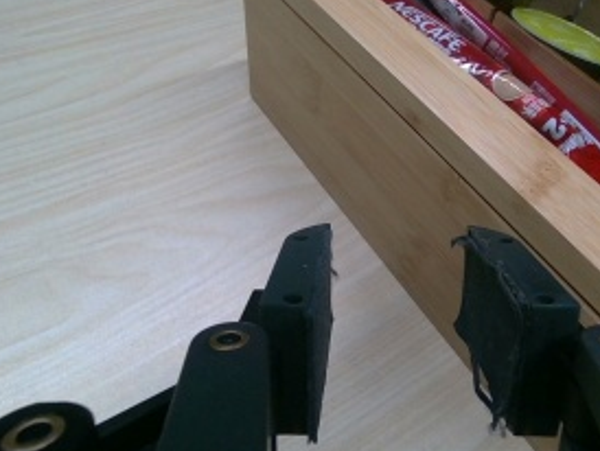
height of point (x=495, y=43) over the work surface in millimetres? Its height is 75mm.
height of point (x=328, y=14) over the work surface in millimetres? Its height is 86mm.
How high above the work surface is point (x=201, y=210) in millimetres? Its height is 0mm.
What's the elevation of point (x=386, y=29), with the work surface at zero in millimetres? Its height is 87mm.
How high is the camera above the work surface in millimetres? The camera is at 178mm.
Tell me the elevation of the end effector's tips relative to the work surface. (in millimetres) The tips are 84mm up.
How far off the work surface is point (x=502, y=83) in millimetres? It's 82mm up.
